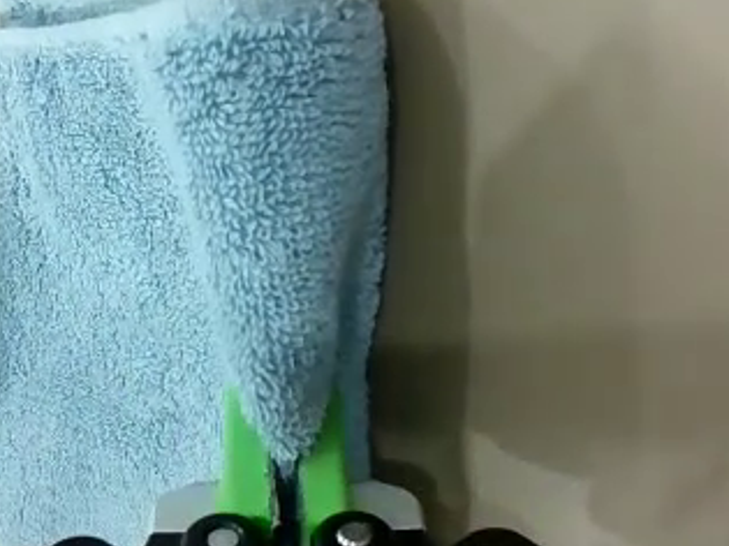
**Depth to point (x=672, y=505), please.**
126 mm

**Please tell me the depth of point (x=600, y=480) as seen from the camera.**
135 mm

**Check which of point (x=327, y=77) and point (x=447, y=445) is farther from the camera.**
point (x=447, y=445)

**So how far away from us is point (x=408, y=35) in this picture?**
135 mm

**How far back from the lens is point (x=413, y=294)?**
153 mm

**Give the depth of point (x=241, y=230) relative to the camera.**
127 mm

